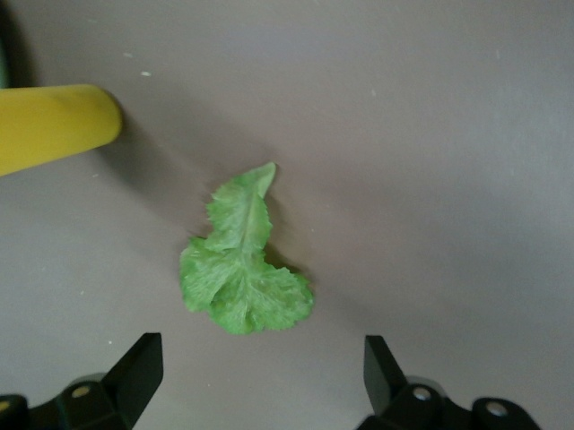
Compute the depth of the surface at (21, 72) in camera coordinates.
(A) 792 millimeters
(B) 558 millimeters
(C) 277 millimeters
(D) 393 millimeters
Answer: (C)
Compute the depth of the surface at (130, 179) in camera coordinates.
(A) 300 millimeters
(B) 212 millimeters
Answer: (A)
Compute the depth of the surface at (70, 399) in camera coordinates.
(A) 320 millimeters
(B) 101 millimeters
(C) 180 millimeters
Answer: (B)
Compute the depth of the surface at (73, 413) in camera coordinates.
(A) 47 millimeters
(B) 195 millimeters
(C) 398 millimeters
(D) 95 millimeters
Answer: (D)
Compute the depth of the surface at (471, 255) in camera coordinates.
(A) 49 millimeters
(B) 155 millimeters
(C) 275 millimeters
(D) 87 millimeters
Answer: (C)
